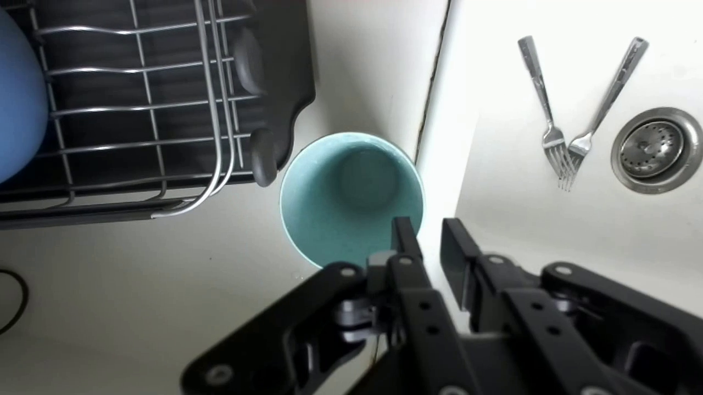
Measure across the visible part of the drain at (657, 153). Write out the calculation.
True size ≈ 11.1 cm
Edges: (657, 108), (657, 192)
Apparent size = 192 − 108 = 84 px
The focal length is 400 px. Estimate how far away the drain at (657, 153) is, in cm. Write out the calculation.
Depth = focal length × true size / apparent size = 400 × 11.1 / 84 = 52.9 cm
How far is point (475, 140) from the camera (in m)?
0.537
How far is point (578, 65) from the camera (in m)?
0.510
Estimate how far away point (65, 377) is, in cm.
41.8
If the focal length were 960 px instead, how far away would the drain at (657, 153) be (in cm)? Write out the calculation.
Depth = focal length × true size / apparent size = 960 × 11.1 / 84 = 126.9 cm
